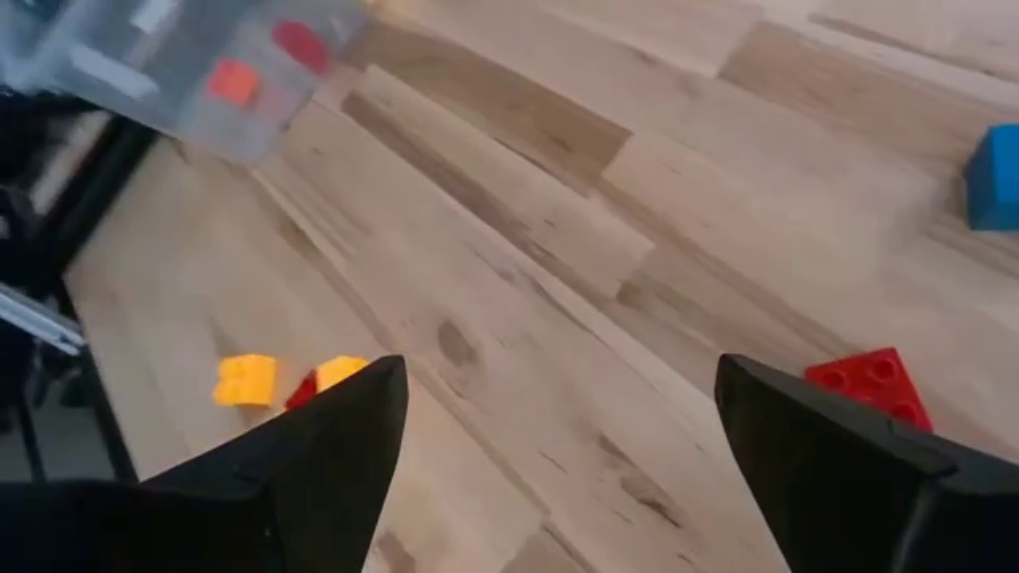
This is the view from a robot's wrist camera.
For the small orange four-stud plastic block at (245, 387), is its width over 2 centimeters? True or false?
true
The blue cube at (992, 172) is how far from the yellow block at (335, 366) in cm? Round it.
30
